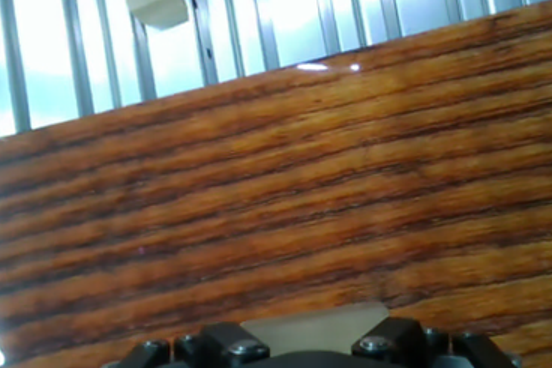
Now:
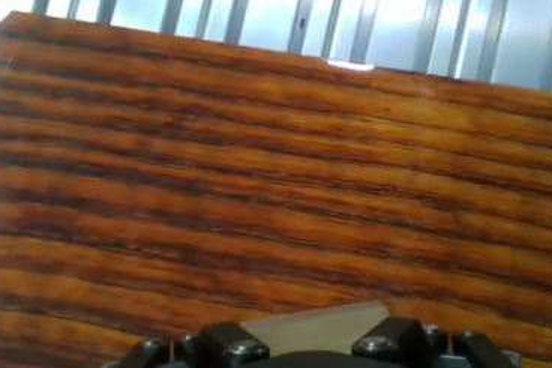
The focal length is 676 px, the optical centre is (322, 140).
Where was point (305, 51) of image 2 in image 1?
[221, 78]
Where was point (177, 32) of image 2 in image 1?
[96, 109]
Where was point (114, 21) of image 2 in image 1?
[34, 124]
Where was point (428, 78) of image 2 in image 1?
[344, 56]
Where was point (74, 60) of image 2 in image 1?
[10, 176]
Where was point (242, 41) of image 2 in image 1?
[159, 93]
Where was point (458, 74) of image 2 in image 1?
[370, 41]
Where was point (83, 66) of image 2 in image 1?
[21, 178]
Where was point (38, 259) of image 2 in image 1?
out of view
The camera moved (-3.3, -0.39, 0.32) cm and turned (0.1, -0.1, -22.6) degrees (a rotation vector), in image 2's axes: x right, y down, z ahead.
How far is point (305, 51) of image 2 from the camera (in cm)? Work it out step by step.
Match in image 1: (221, 78)
Lens distortion: small
Without the rotation = (221, 78) rotated by (-0.1, 0.1, 22.6) degrees = (254, 45)
Disparity in x = 254 - 305 = -51 px
Pixels from centre = 254 - 322 = -68 px
Depth = (focal length * move right - pixels from centre * move ahead) / disparity = (676 * (-3.3) - (-68) * 0.32) / (-51) = (-2230.8 - (-21.76)) / (-51) = -2209.04 / (-51) = 43.3 cm
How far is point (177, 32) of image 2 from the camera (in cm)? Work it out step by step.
Match in image 1: (96, 109)
Lens distortion: small
Without the rotation = (96, 109) rotated by (-0.1, 0.1, 22.6) degrees = (126, 26)
Disparity in x = 126 - 177 = -51 px
Pixels from centre = 126 - 322 = -196 px
Depth = (focal length * move right - pixels from centre * move ahead) / disparity = (676 * (-3.3) - (-196) * 0.32) / (-51) = (-2230.8 - (-62.72)) / (-51) = -2168.08 / (-51) = 42.5 cm
